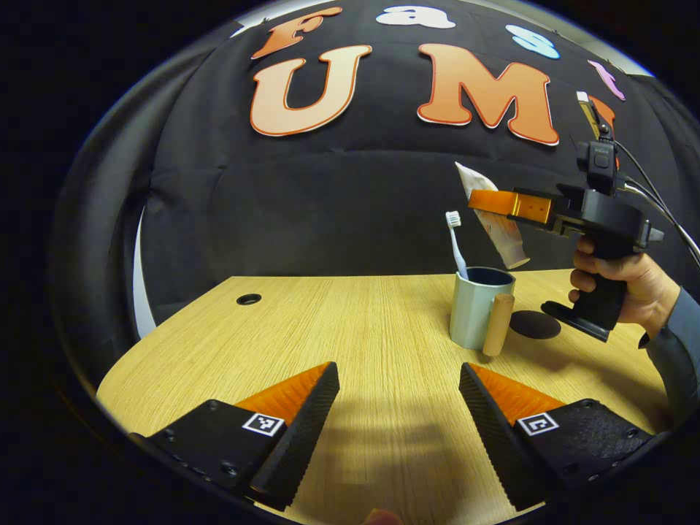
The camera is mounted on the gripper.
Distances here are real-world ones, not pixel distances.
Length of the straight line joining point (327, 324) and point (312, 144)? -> My estimate is 16.9 inches.
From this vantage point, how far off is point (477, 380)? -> Roughly 4.0 inches from the viewpoint.
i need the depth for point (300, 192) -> It's roughly 20.2 inches from the lens.
